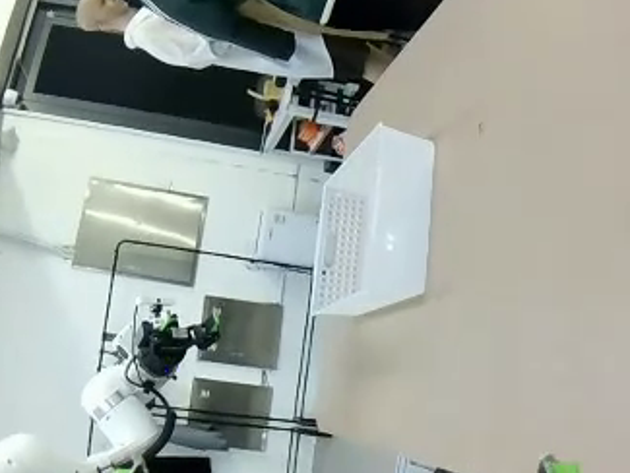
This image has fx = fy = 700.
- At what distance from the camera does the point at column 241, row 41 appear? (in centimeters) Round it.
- Approx. 231 centimeters.
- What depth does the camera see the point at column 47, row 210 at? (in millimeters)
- Approx. 4291 millimeters.
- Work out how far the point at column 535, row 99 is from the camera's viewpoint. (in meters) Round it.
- Approx. 0.62 meters.
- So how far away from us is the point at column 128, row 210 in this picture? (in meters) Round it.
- Approx. 4.41 meters.
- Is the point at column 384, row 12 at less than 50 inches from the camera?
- Nope.
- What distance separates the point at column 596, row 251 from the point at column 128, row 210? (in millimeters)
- Approx. 4159 millimeters.
